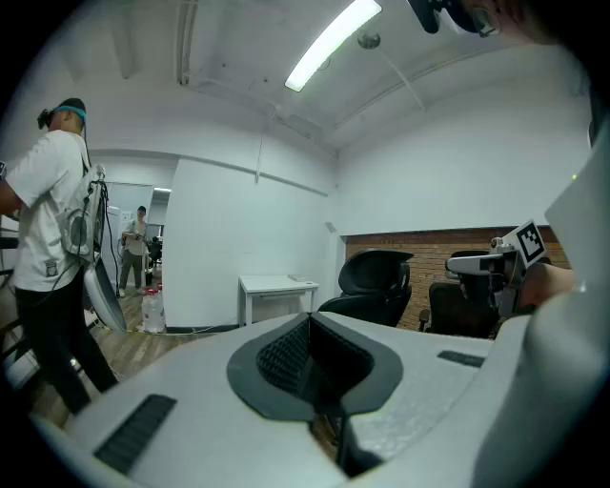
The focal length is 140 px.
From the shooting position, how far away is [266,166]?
1.892 meters

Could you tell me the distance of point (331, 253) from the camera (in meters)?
2.543

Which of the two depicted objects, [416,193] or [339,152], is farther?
[339,152]

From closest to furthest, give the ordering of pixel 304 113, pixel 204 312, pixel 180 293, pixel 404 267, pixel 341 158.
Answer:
pixel 404 267 < pixel 180 293 < pixel 204 312 < pixel 304 113 < pixel 341 158

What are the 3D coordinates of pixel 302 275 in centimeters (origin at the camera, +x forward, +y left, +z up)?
(224.9, 5.2, -52.2)

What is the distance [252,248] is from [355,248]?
1626mm

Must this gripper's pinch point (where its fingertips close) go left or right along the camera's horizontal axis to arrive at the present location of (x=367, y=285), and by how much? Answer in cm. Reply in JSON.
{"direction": "right", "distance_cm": 20.6}

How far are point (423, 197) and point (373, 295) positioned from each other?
5.559 ft

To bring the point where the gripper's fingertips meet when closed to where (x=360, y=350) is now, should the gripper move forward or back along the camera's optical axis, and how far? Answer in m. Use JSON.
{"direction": "back", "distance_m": 0.050}

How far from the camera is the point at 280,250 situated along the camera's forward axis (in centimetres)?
205.5

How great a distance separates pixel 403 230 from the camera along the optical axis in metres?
1.607

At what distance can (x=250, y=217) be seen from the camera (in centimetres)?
181.9

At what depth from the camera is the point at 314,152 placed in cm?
233.3

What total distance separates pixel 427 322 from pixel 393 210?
1.394 m

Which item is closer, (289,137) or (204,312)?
(204,312)

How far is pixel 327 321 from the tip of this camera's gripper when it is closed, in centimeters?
1.9

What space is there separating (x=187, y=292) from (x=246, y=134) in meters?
2.249

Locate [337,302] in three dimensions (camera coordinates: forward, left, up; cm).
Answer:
(38.8, -9.1, -17.0)

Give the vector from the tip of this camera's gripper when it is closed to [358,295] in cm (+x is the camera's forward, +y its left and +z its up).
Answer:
(30.4, -15.5, -11.0)

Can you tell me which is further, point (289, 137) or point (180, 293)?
point (289, 137)

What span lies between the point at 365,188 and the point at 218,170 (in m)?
2.131

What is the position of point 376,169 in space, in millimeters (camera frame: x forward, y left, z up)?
(1927, -1083, 1131)

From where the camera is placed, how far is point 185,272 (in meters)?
1.389

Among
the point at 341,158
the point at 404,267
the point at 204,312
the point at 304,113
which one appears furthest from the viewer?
the point at 341,158

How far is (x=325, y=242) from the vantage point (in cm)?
250.6

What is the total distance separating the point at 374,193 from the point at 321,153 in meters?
1.265

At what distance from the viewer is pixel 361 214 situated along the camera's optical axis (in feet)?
7.032
